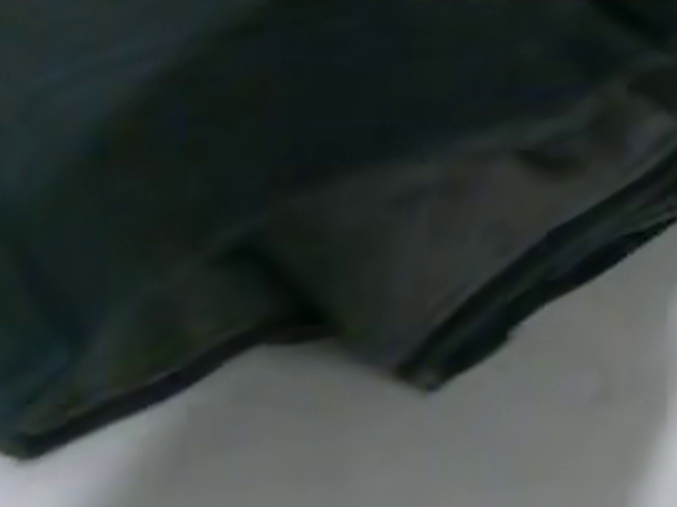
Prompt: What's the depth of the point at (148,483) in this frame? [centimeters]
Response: It's 15.5 centimeters away.

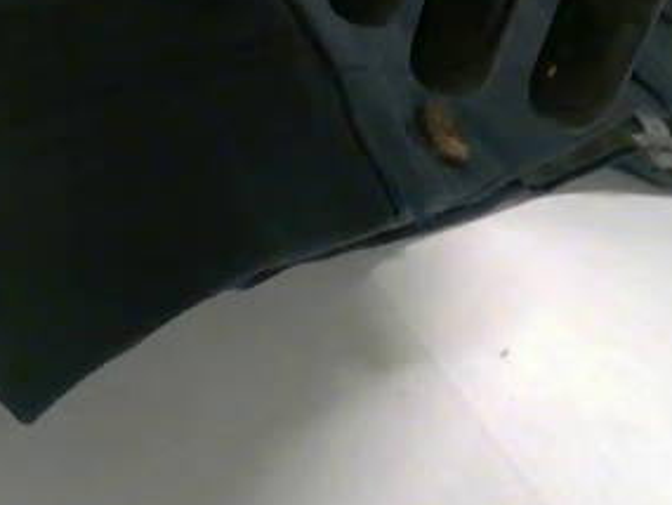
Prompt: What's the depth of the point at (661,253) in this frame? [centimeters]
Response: It's 30.8 centimeters away.

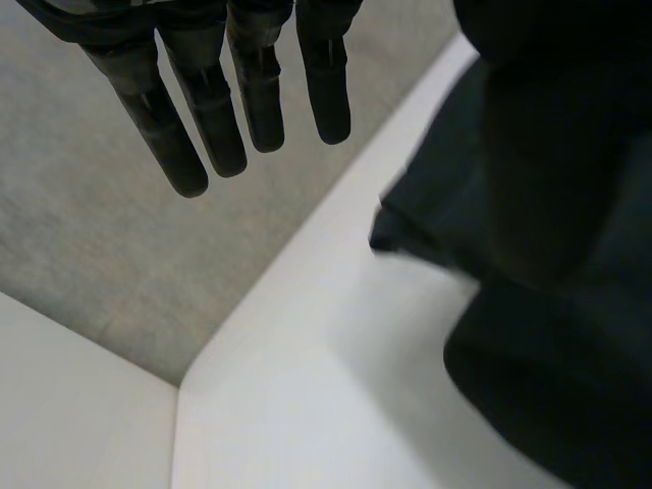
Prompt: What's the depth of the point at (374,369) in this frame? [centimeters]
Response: It's 29.2 centimeters away.

